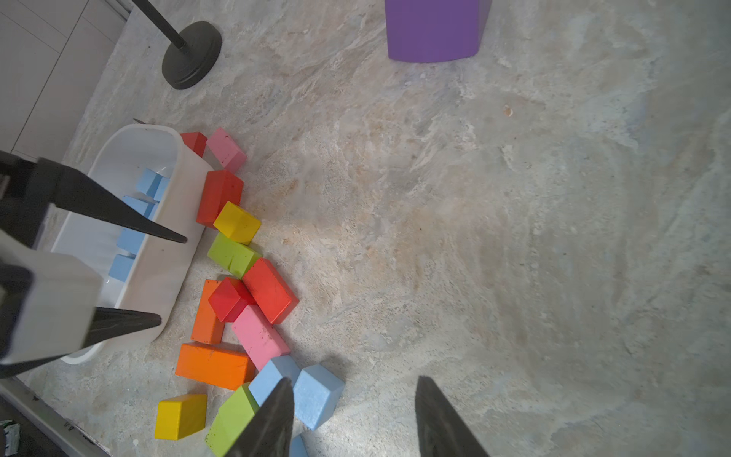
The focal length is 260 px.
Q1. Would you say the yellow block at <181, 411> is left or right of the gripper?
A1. left

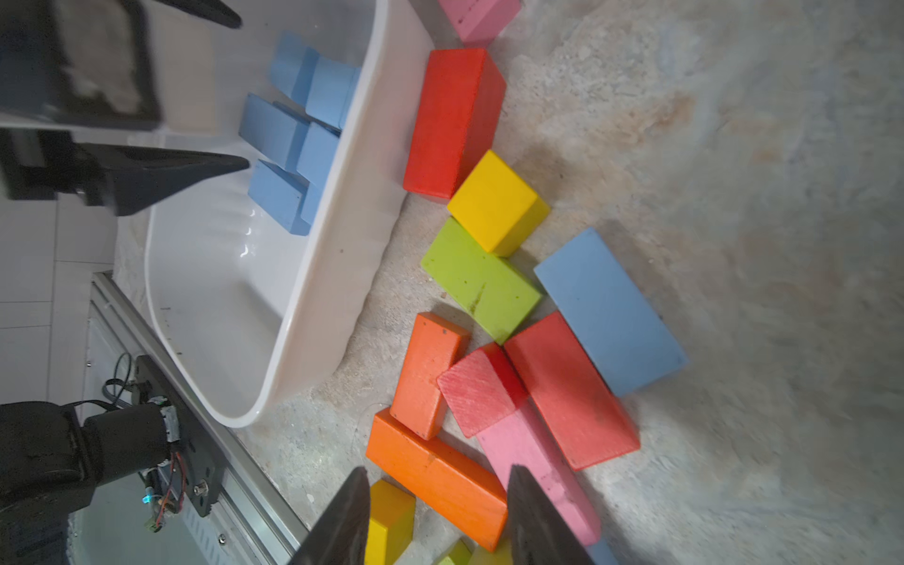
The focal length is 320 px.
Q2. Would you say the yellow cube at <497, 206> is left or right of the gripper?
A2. right

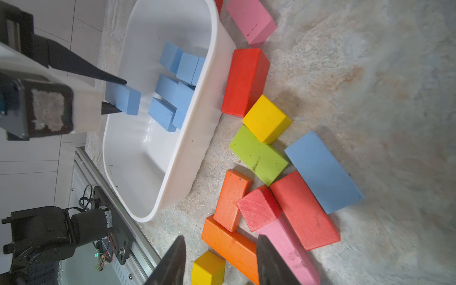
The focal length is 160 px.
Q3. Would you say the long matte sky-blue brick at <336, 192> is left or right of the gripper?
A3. right

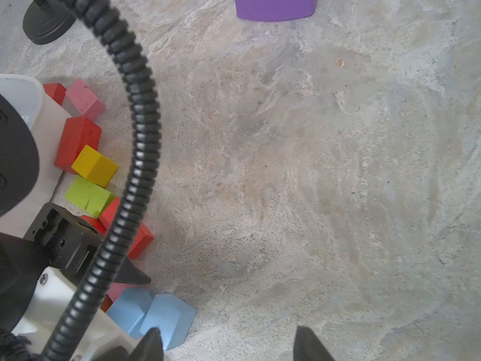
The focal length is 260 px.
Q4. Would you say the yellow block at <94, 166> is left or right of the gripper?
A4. left

